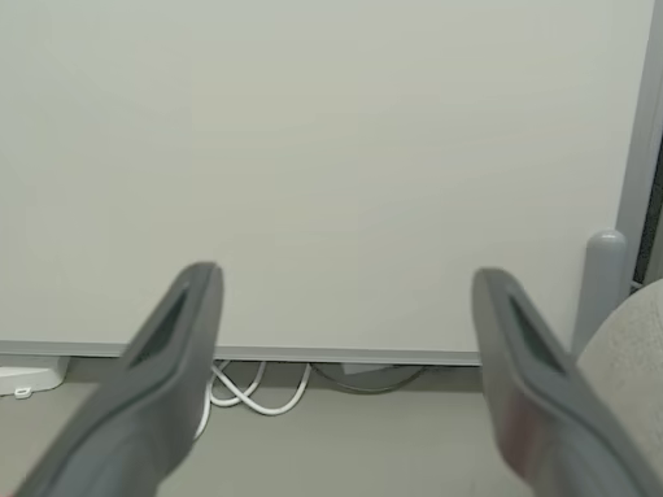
The camera sees the spot at pixel [170, 173] at a depth of 68.5cm.
The camera sees the pale partition at [177, 52] at a depth of 62.3cm.
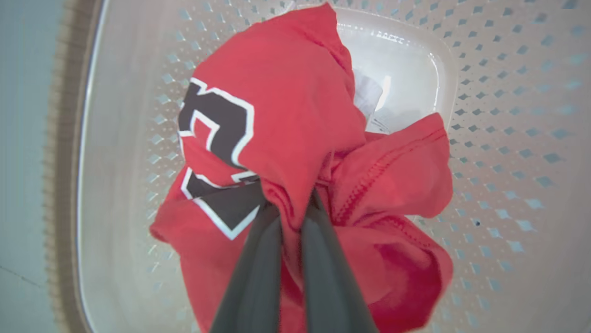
The camera sees the perforated basket wall at [516, 136] at a depth of 11.6cm.
The camera sees the spot at pixel [479, 280] at a depth of 12.0cm.
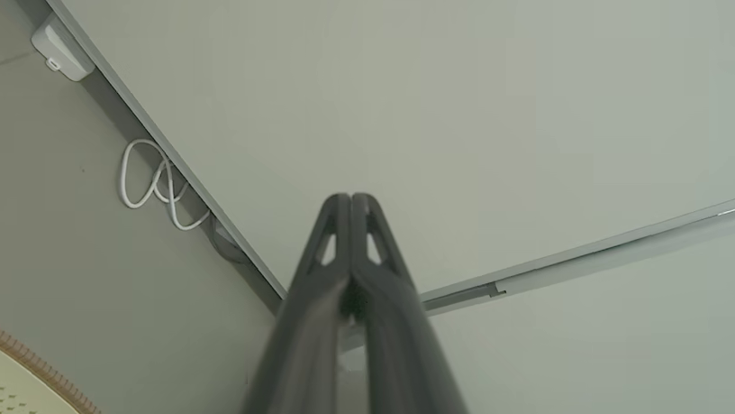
The camera sees the spot at pixel [18, 259] at a depth of 54.0cm.
The camera sees the partition panel at [508, 44] at a depth of 64.9cm.
